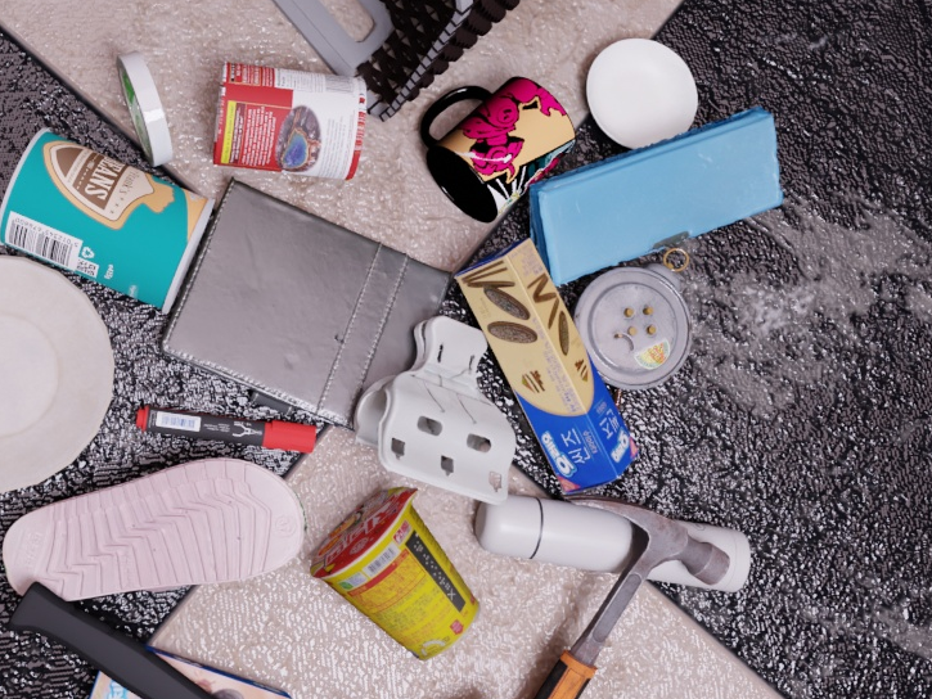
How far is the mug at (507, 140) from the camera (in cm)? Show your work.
Edge pixels: (438, 186), (543, 87)
Real size parallel to the image plane: about 12.4 cm
Size in the image = sqrt((543 - 438)^2 + (186 - 87)^2) = 144 px
Focal length: about 1180 px
Distance from the camera = focal length * real size / size in the image = 1180 * 12.4 / 144 = 101.6 cm
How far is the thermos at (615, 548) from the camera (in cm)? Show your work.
Edge pixels: (473, 519), (750, 564)
Real size parallel to the image plane: about 23.3 cm
Size in the image = sqrt((750 - 473)^2 + (564 - 519)^2) = 281 px
Distance from the camera = focal length * real size / size in the image = 1180 * 23.3 / 281 = 97.8 cm
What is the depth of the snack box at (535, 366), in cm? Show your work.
Edge pixels: (490, 256), (606, 483)
Real size parallel to the image plane: about 21.0 cm
Size in the image = sqrt((606 - 490)^2 + (483 - 256)^2) = 255 px
Distance from the camera = focal length * real size / size in the image = 1180 * 21.0 / 255 = 97.2 cm
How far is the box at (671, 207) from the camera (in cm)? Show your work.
Edge pixels: (532, 239), (777, 153)
Real size parallel to the image plane: about 22.5 cm
Size in the image = sqrt((777 - 532)^2 + (239 - 153)^2) = 260 px
Distance from the camera = focal length * real size / size in the image = 1180 * 22.5 / 260 = 102.1 cm
